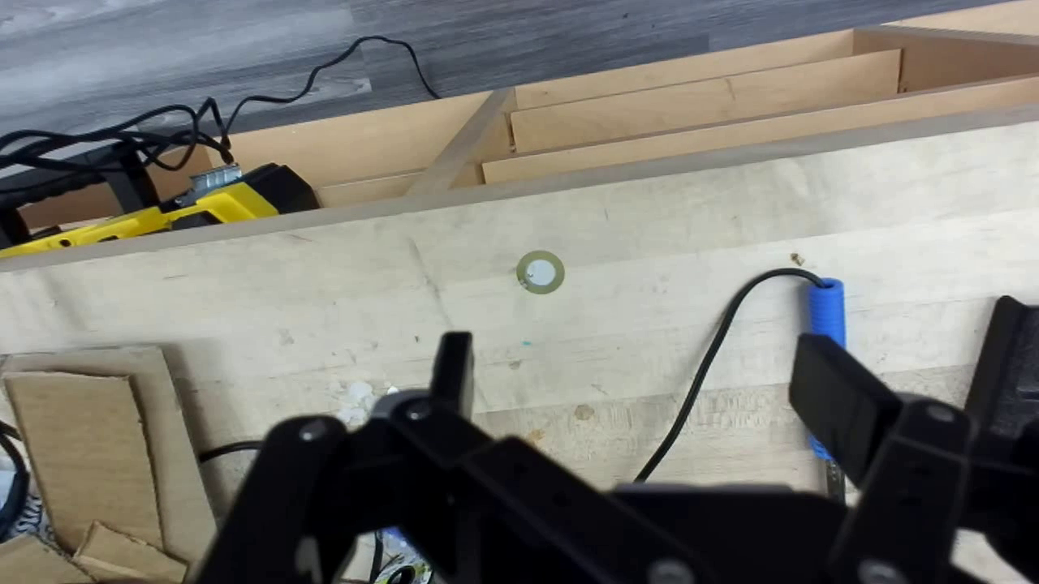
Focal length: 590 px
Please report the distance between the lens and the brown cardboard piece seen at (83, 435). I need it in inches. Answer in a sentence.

That's 14.2 inches.

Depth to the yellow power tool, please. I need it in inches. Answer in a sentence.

It's 22.7 inches away.

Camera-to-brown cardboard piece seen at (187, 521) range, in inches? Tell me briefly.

Depth: 15.6 inches.

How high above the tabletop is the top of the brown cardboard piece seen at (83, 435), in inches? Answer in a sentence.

Its top is 1.5 inches up.

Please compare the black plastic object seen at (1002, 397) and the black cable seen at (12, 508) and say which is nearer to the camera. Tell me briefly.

The black plastic object, by the look of it.

